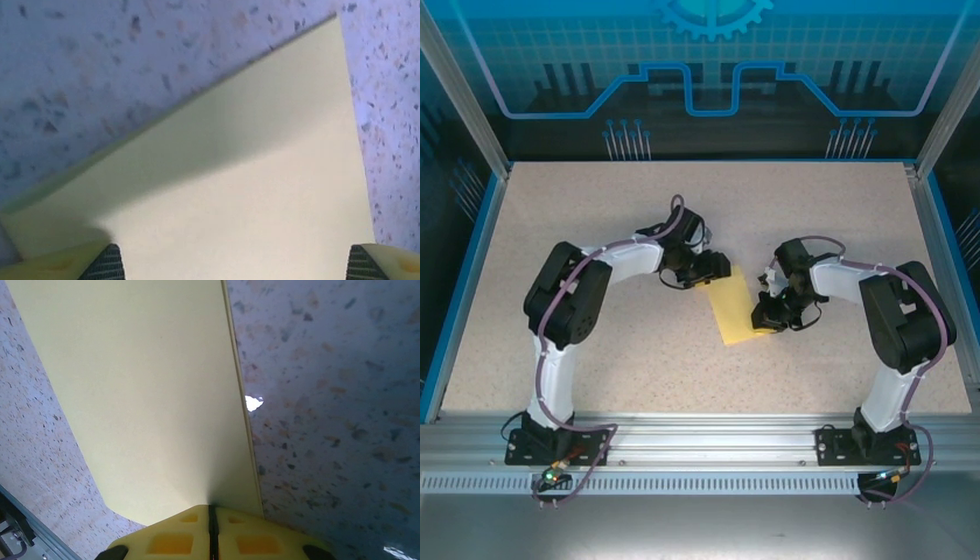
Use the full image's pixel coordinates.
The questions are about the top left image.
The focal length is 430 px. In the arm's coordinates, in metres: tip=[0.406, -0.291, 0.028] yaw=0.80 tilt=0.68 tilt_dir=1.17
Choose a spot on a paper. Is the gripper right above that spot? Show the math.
Paper: at (238, 204)
Where the gripper would land: (194, 231)
Offset right in the image ≈ 0.014 m
Offset up in the image ≈ 0.003 m
Image right, in the arm's axes = (cos(yaw), sin(yaw)) = (cos(0.80), sin(0.80)) = (0.697, 0.717)
Image up, in the arm's axes = (-sin(yaw), cos(yaw)) = (-0.717, 0.697)
Move = offset right · image right + offset up · image up = 0.014 · (0.697, 0.717) + 0.003 · (-0.717, 0.697) = (0.008, 0.012) m
Goal = tip + move = (0.406, -0.291) + (0.008, 0.012) = (0.414, -0.279) m
Distance to move = √(0.008² + 0.012²) = 0.014 m
Lined up (within 0.02 m)? 0.014 < 0.02, so yes
